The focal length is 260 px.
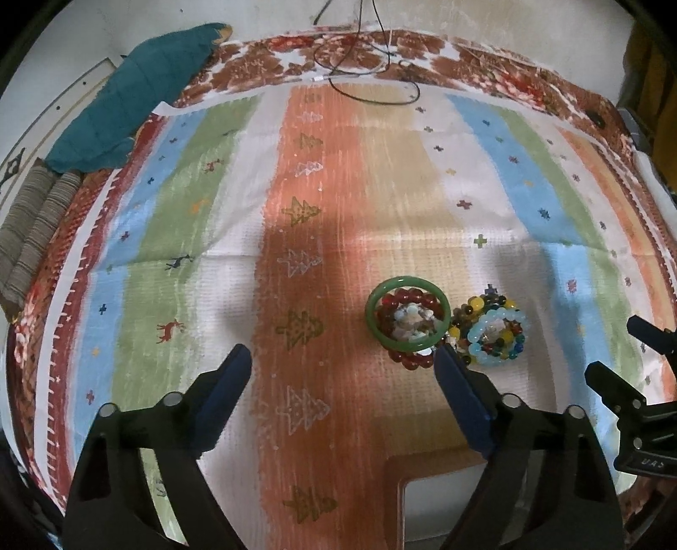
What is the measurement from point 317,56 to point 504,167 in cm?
50.9

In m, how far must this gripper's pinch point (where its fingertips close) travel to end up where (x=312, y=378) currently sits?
0.08

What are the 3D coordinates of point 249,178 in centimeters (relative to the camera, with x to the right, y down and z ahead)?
(-11.7, -12.6, 29.5)

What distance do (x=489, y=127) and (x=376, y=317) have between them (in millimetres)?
422

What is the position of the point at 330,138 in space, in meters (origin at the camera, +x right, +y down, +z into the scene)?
(-0.017, -0.197, 0.328)

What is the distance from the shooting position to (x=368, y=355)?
20.7 cm

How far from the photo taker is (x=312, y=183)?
28.8 cm

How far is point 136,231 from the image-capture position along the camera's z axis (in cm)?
26.9

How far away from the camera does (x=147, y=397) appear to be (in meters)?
0.18

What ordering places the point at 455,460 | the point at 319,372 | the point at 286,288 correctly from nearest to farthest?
the point at 455,460
the point at 319,372
the point at 286,288

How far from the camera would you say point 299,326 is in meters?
0.21

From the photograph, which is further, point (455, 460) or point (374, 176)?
point (374, 176)

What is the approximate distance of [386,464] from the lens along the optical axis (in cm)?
16.6

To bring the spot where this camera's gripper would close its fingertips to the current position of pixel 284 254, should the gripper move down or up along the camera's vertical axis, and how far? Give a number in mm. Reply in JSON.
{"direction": "up", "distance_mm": 58}

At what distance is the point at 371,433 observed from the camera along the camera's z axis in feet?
0.58

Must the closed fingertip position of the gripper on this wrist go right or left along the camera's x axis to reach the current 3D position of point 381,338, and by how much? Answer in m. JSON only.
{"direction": "right", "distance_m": 0.031}

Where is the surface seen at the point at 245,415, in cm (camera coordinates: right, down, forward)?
(-7.8, 10.9, 17.8)

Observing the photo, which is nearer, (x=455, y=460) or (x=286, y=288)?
(x=455, y=460)

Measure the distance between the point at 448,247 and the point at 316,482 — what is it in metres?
0.25

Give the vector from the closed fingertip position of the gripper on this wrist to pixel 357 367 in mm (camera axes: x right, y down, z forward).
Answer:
(12, 36, 71)

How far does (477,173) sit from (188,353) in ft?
1.32

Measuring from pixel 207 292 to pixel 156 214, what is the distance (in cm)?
16.7

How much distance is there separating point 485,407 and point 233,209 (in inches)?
11.56

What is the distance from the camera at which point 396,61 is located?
468 millimetres

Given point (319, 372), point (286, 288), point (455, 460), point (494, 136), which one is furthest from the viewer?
point (494, 136)

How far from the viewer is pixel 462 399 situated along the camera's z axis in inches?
3.27

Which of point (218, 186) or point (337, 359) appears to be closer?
point (337, 359)
